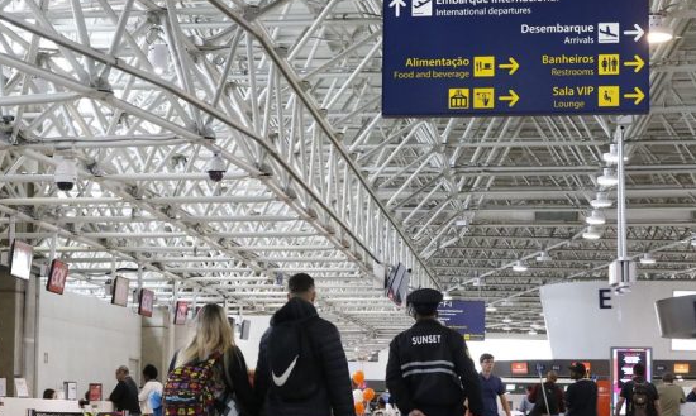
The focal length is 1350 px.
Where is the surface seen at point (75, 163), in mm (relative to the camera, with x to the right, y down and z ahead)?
(-3517, -572, 17369)

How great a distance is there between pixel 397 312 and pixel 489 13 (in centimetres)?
3648

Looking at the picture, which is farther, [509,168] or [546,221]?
[546,221]

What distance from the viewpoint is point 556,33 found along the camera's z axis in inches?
496

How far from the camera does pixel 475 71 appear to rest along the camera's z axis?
12730 millimetres

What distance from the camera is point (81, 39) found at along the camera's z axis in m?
11.9

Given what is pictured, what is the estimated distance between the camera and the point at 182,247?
1172 inches

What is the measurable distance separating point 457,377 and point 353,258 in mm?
18013

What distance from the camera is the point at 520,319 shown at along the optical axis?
7485 centimetres

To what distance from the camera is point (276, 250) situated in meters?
29.4

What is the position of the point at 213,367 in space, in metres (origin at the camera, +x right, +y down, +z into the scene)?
(-0.78, 0.92, 7.80)

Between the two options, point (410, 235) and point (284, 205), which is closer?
point (284, 205)

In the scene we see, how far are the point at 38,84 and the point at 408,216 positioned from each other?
19145 mm

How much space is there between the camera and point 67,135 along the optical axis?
1809 cm

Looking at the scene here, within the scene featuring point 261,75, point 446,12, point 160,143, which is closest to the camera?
point 446,12

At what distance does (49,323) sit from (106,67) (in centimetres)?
1704

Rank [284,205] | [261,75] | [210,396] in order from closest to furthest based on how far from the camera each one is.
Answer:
[210,396], [261,75], [284,205]

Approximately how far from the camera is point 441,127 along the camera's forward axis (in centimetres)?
2823

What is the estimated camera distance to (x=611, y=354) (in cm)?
3757

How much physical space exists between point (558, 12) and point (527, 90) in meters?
0.78

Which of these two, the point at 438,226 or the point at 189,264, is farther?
the point at 438,226

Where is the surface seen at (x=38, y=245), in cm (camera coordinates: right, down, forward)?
(-679, 83, 2951)

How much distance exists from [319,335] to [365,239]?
18.6m
